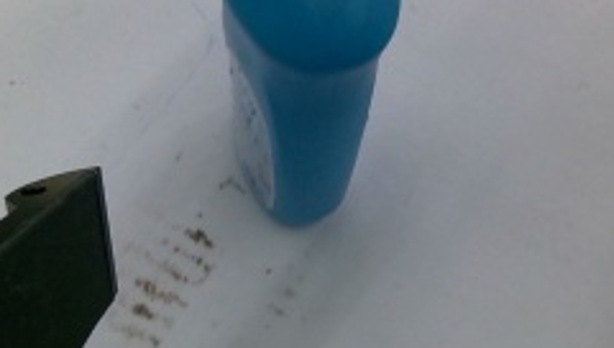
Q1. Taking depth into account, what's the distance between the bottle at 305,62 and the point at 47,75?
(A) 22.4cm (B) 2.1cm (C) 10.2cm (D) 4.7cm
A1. (A) 22.4cm

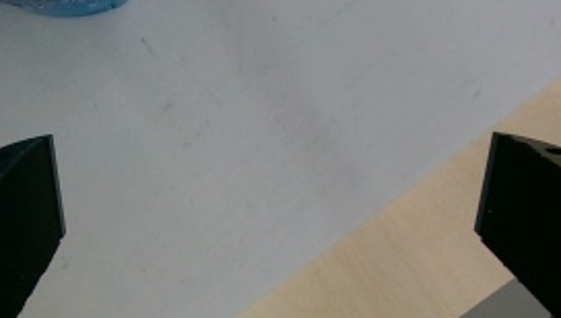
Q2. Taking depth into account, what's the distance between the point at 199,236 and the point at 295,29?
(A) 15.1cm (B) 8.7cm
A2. (A) 15.1cm

